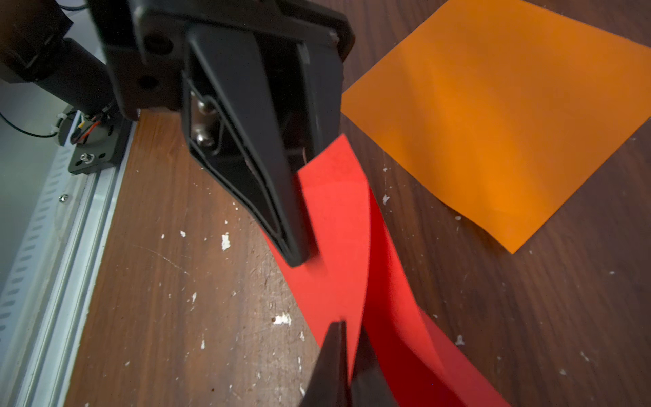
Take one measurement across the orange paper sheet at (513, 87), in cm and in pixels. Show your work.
True size ≈ 19.4 cm
Endpoints: (420, 182), (578, 22)
Apparent size = √((578 - 420)² + (182 - 22)²) = 225 px
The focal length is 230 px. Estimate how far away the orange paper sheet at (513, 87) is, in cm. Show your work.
Distance from the camera = focal length × true size / apparent size = 230 × 19.4 / 225 = 19.8 cm
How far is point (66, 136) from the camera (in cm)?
32.0
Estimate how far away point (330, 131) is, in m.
0.10
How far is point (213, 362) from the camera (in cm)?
17.0
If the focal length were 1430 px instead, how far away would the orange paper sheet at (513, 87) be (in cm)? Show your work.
Distance from the camera = focal length × true size / apparent size = 1430 × 19.4 / 225 = 123.3 cm
